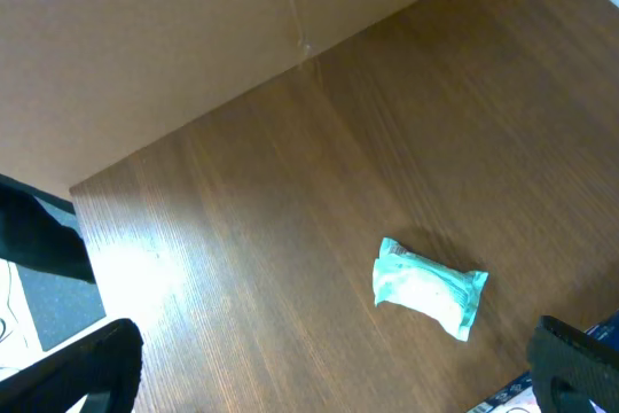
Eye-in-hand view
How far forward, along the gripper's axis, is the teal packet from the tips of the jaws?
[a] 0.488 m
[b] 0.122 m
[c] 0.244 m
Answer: c
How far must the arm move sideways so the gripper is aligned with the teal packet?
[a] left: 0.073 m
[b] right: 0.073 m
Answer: b
